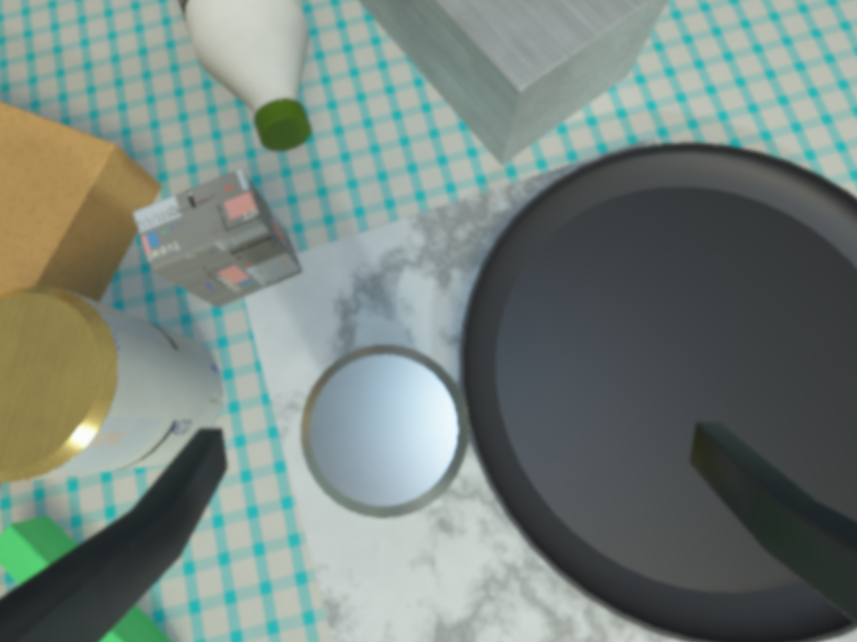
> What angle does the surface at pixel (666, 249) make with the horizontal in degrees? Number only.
0
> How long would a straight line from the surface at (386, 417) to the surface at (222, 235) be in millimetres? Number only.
129
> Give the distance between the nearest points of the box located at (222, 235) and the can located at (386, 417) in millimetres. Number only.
83
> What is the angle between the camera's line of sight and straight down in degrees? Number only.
12
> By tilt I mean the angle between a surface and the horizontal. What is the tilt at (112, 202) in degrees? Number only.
90
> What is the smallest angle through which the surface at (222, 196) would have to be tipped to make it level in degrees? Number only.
0
